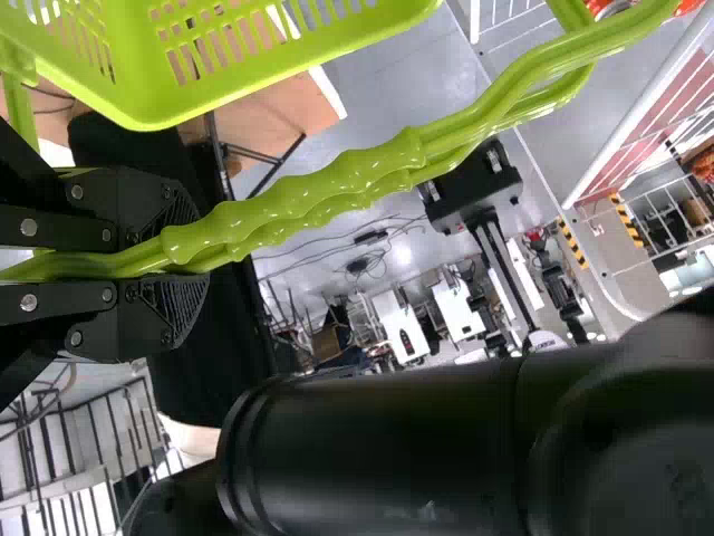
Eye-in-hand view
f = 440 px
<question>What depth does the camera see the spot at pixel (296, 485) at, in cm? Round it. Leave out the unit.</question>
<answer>18</answer>
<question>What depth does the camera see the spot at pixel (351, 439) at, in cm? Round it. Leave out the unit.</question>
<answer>17</answer>
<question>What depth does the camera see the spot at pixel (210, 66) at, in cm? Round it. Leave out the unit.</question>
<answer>30</answer>
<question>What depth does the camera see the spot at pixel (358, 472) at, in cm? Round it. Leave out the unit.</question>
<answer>17</answer>
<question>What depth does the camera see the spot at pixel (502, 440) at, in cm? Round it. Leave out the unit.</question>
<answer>14</answer>
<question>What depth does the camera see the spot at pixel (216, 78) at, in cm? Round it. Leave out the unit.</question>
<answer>30</answer>
